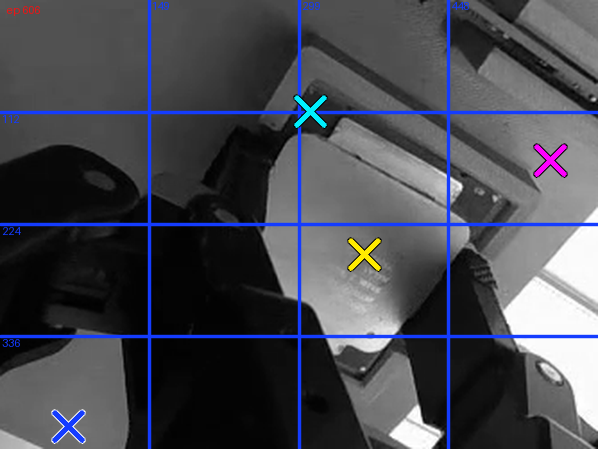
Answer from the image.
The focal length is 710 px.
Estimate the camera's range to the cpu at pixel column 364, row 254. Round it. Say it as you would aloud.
fifteen centimetres
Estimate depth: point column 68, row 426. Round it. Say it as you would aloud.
nineteen centimetres
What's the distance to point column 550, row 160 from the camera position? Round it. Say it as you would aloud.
fifteen centimetres
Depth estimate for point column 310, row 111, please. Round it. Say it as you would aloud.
fourteen centimetres
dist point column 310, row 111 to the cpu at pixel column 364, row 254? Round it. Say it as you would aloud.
three centimetres
